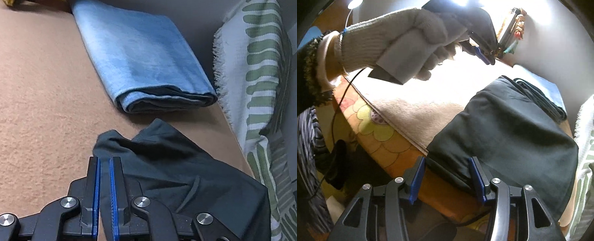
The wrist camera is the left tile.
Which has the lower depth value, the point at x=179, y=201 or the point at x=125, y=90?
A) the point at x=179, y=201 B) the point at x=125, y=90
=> A) the point at x=179, y=201
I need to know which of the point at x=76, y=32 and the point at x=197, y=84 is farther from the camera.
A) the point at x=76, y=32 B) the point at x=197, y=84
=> B) the point at x=197, y=84
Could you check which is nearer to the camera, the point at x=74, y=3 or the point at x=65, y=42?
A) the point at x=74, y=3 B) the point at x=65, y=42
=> B) the point at x=65, y=42
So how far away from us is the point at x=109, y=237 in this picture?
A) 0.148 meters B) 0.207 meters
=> A) 0.148 meters
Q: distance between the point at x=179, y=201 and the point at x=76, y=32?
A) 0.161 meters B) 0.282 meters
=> B) 0.282 meters
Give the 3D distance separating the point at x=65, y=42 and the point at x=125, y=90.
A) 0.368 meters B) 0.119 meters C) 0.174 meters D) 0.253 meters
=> B) 0.119 meters
